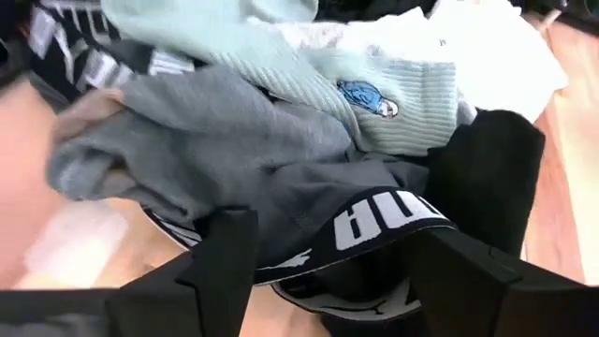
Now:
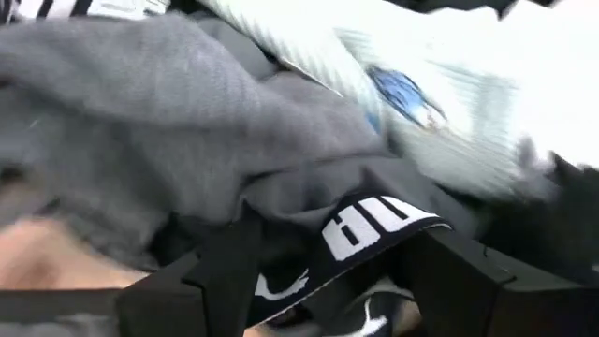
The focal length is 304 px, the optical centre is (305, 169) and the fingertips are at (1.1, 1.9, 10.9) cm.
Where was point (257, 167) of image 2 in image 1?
[276, 161]
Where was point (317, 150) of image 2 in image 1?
[317, 147]
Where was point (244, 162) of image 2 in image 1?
[267, 158]
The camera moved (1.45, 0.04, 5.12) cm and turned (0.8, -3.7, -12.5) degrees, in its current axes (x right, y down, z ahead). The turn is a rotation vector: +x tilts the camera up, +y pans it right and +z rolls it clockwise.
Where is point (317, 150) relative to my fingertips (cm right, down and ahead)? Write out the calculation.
Same point in image 1: (317, 147)
Lens distortion: small
Corrected for the turn = (317, 147) rotated by (-0.8, 3.7, 12.5) degrees = (341, 156)
Shift in x = 341 - 317 = 24 px
Pixels from centre = 341 - 305 = 36 px
Depth = (focal length * move right - pixels from centre * move ahead) / shift = (304 * 1.45 - 36 * 5.12) / 24 = (440.8 - 184.32) / 24 = 256.48 / 24 = 10.7 cm
Right of the camera = (x - centre x) * depth / focal length = (317 - 305) * 10.7 / 304 = 0.4 cm
Down from the camera = (y - centre y) * depth / focal length = (150 - 169) * 10.7 / 304 = -0.7 cm
From the fingertips = (right, down, depth) - fingertips = (0.4, -0.7, 10.7) - (1.1, 1.9, 10.9) = (-0.7, -2.6, -0.2) cm
Between the fingers? no
